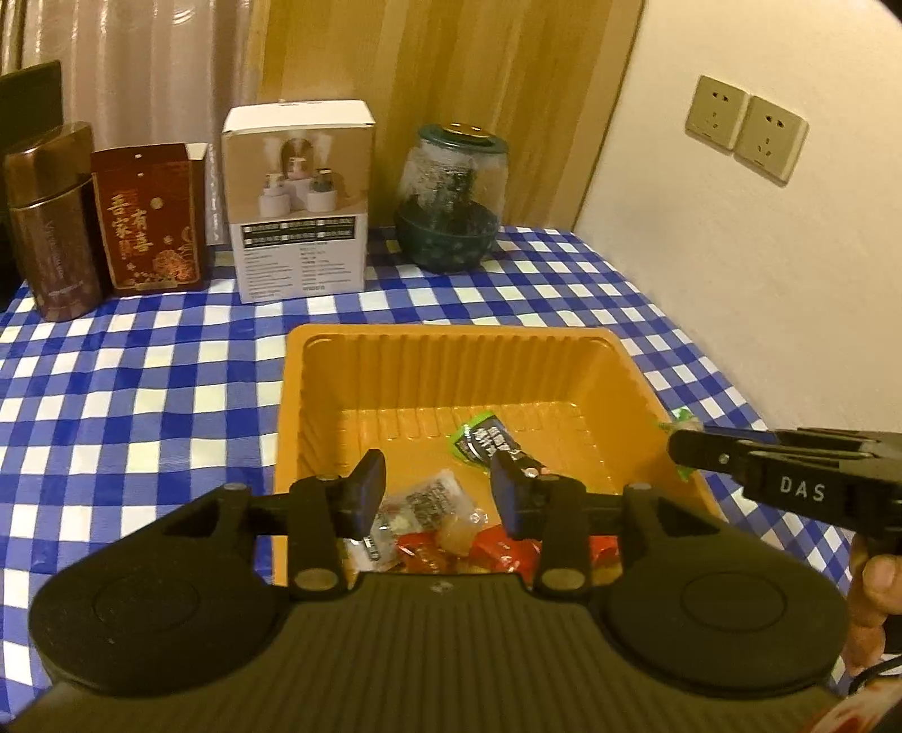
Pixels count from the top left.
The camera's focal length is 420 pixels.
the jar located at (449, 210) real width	12.0 centimetres
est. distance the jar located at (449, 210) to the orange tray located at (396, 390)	21.2 centimetres
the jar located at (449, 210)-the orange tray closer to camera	The orange tray
